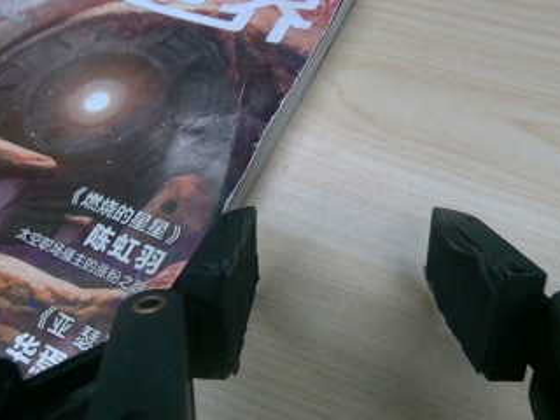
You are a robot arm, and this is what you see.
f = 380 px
<question>Tell me: the spot at column 273, row 387 or the magazine located at column 114, row 123, which is nearer the camera? Answer in a sentence.</question>
<answer>Between the spot at column 273, row 387 and the magazine located at column 114, row 123, the one more in the foreground is the spot at column 273, row 387.</answer>
<question>dist the spot at column 48, row 65 to the magazine located at column 114, row 123? Answer in a sentence.</question>
<answer>In the real scene, the spot at column 48, row 65 and the magazine located at column 114, row 123 are separated by 4.3cm, point to point.</answer>
<question>I want to know how far the spot at column 361, row 363 is from the camera. Answer in a sentence.</question>
<answer>The camera depth at the spot at column 361, row 363 is 10.1cm.</answer>
<question>Report the depth difference of the spot at column 468, row 77 with respect to the spot at column 375, row 389. Answer in a sentence.</question>
<answer>Along the optical axis, the spot at column 468, row 77 is offset behind the spot at column 375, row 389 by 4.3cm.</answer>
